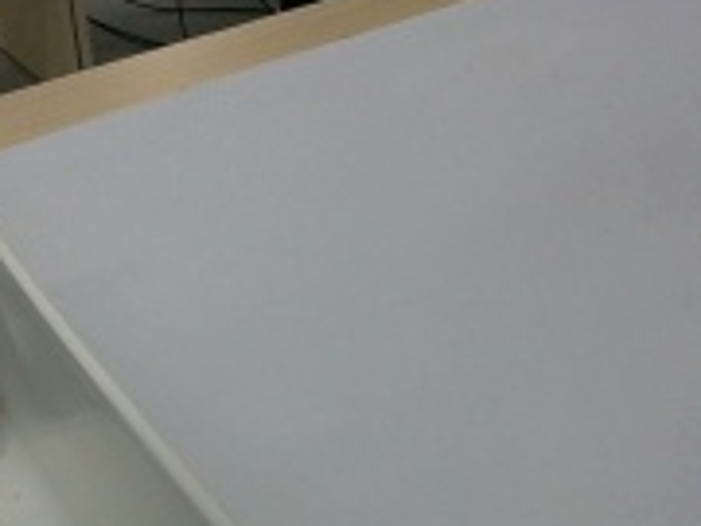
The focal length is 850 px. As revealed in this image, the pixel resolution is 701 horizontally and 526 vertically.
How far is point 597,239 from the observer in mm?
364

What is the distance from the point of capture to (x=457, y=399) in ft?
0.932

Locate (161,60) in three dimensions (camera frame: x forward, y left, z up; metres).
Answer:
(0.534, 0.120, 0.127)

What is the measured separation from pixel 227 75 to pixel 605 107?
0.712 ft

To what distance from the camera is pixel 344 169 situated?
1.306ft

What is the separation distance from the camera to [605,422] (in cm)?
28.0

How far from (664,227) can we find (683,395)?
10.2 cm

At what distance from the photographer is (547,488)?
0.839 ft

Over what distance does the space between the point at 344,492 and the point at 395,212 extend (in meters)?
0.155

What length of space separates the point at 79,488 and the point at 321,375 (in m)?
0.103

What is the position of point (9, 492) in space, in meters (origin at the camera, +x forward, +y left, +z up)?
(0.239, 0.101, -0.068)

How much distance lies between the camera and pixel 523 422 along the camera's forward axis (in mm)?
278

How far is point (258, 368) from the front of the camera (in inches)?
11.35

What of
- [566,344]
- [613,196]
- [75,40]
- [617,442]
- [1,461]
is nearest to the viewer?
[1,461]

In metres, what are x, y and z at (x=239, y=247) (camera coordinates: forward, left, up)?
(0.345, 0.046, 0.006)

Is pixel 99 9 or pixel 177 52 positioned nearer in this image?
pixel 177 52

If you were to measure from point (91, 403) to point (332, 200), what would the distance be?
0.750ft

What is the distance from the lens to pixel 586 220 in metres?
0.374

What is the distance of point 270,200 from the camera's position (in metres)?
0.375

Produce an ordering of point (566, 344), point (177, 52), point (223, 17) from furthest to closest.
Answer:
point (223, 17)
point (177, 52)
point (566, 344)

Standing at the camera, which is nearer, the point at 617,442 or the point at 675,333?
the point at 617,442

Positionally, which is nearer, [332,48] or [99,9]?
[332,48]

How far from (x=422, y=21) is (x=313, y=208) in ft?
0.735
